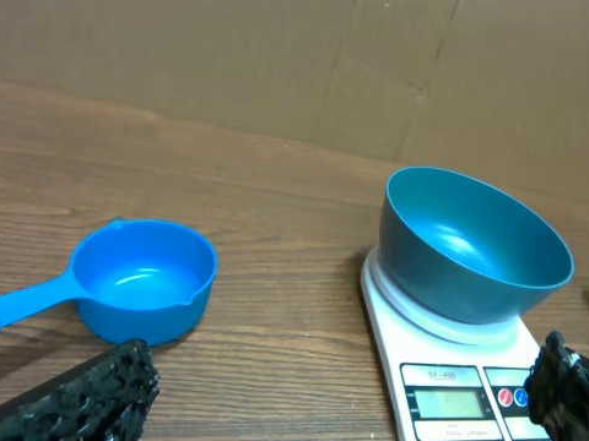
Suppose a robot drags the bowl near (476, 257) a little to the right. Relative to the image, is that toward the centre or away from the centre?
a. away from the centre
b. toward the centre
a
Scanning the photo from its right edge to its left, does the centre come after or before the white scale near (457, 365)?
a. before
b. after
b
If the image were rotated by 180 degrees, would the blue scoop near (138, 276) lie to the left or right of the display near (443, 403)?
a. right
b. left
a
Is the left half of the image free of the blue scoop near (138, 276)?
a. yes
b. no
b
If the gripper slid straight sideways into the display near (443, 403), which side of the display near (443, 403), as the camera sees it, would not take the hit, right or left?
a. left
b. right
b
